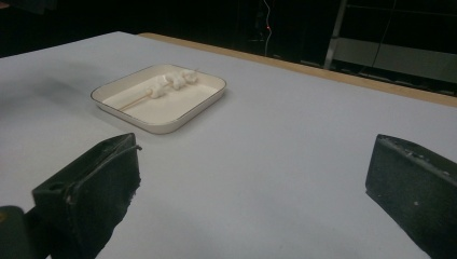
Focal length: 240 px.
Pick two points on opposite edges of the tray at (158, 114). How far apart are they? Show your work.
True size ≈ 15.5 cm
Edges: (117, 116), (215, 77)
Size in pixels = √((215 - 117)² + (116 - 77)²) = 105 px
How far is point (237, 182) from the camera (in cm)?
21.7
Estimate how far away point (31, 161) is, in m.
0.237
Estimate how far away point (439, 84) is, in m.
1.426
